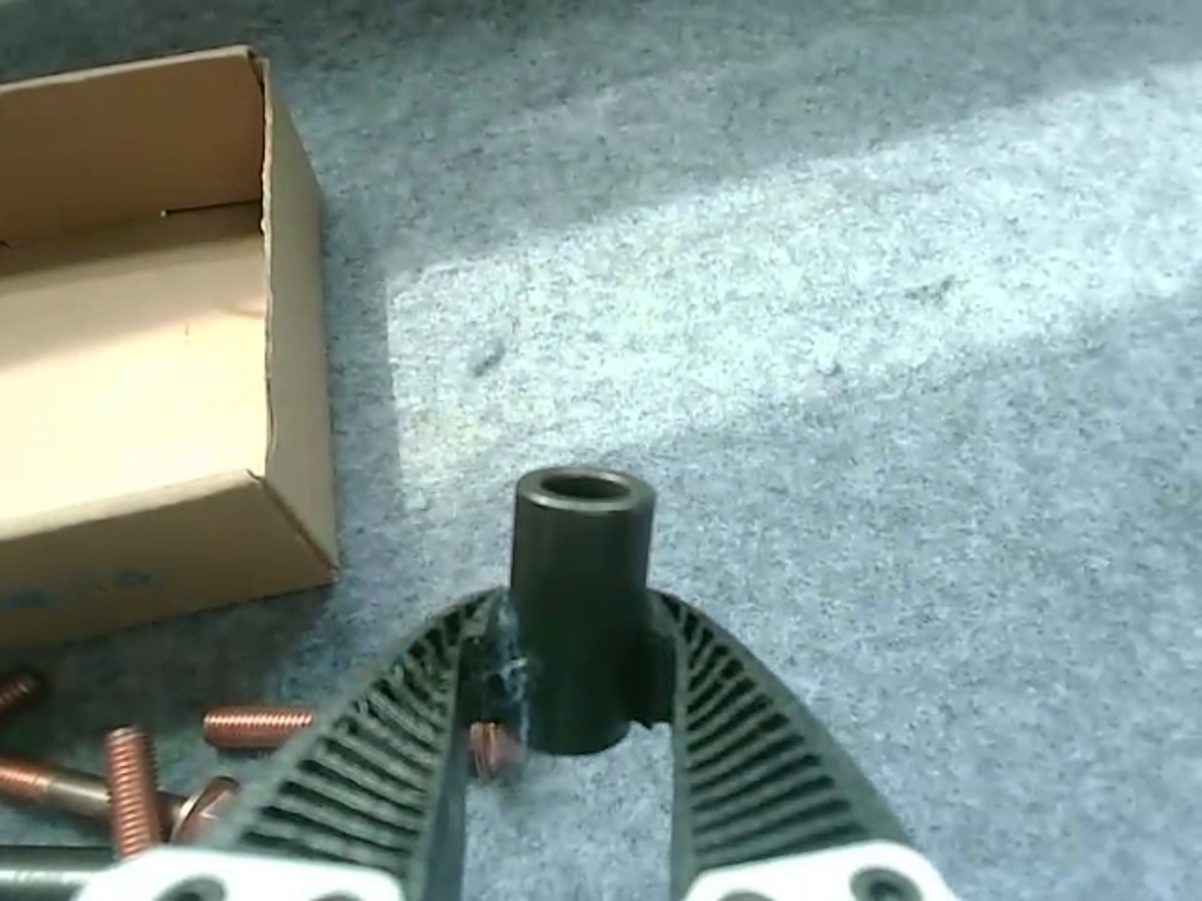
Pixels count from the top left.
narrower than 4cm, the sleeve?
yes

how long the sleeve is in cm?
4.0cm.

